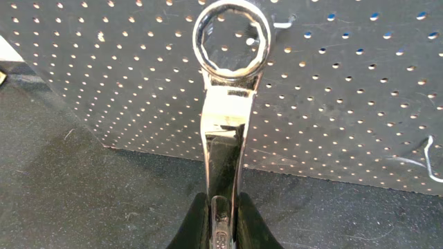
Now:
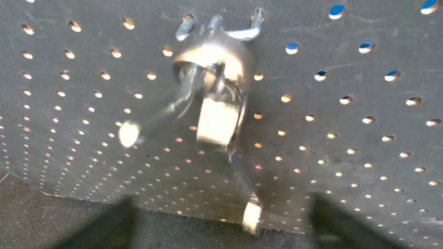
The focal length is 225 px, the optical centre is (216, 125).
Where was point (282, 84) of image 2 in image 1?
[301, 55]
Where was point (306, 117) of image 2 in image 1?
[313, 77]
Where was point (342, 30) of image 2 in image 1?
[334, 26]
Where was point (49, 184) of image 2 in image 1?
[112, 135]
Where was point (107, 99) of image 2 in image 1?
[190, 63]
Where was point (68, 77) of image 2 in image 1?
[169, 48]
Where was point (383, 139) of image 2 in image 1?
[357, 92]
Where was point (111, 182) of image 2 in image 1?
[165, 132]
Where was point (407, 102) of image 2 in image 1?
[369, 67]
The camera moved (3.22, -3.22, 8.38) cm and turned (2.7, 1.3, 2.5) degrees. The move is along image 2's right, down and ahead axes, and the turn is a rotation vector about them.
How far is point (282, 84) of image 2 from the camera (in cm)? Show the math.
Match in image 1: (301, 55)
Lens distortion: small
Without the rotation = (301, 55) rotated by (-2.7, -1.3, -2.5) degrees = (291, 64)
Parallax in y = 64 - 84 = -20 px
Pixels from centre = 64 - 125 = -61 px
Depth = (focal length · move down - pixels from centre · move ahead) / parallax = (225 · (-3.22) - (-61) · 8.38) / (-20) = (-724.5 - (-511.18)) / (-20) = -213.32 / (-20) = 10.7 cm
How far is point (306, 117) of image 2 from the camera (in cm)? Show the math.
Match in image 1: (313, 77)
Lens distortion: small
Without the rotation = (313, 77) rotated by (-2.7, -1.3, -2.5) degrees = (304, 84)
Parallax in y = 84 - 117 = -33 px
Pixels from centre = 84 - 125 = -41 px
Depth = (focal length · move down - pixels from centre · move ahead) / parallax = (225 · (-3.22) - (-41) · 8.38) / (-33) = (-724.5 - (-343.58)) / (-33) = -380.92 / (-33) = 11.5 cm
